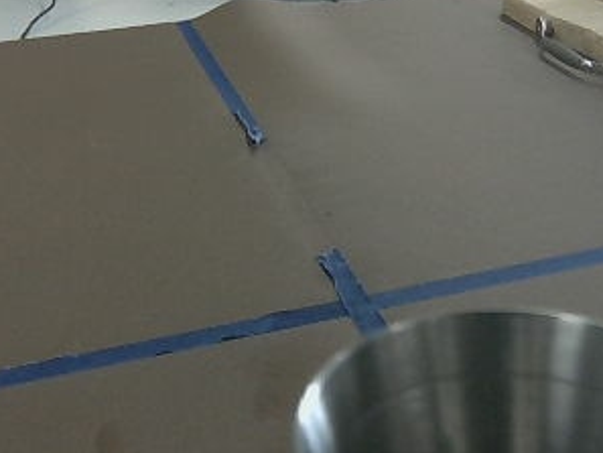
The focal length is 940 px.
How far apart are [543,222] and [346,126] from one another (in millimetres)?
136

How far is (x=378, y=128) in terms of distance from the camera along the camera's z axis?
47.8 cm

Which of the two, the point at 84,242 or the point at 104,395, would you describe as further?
the point at 84,242

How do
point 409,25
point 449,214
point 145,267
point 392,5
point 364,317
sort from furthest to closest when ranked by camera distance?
1. point 392,5
2. point 409,25
3. point 449,214
4. point 145,267
5. point 364,317

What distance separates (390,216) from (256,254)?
0.201 ft

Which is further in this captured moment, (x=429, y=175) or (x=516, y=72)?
(x=516, y=72)

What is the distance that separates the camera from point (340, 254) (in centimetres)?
36.8

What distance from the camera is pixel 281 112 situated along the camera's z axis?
505 millimetres

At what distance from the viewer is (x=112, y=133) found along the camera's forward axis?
49.2cm

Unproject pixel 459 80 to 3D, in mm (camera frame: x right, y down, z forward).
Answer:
(91, -84, 535)

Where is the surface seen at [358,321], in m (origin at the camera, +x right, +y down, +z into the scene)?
(0.020, 0.033, 0.326)

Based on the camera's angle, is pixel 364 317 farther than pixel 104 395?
Yes

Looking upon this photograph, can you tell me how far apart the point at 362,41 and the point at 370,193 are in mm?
226

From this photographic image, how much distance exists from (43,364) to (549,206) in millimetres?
211

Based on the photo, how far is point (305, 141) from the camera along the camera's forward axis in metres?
0.47

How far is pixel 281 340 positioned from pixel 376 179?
127mm

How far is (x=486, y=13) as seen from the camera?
65.5 centimetres

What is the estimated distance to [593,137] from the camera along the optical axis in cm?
45.5

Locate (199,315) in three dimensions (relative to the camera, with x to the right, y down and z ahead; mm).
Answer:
(-36, 31, 336)

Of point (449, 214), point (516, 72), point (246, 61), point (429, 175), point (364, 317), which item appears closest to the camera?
point (364, 317)

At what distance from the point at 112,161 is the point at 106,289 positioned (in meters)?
0.12

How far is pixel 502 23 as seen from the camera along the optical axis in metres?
0.63

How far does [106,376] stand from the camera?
0.31 m
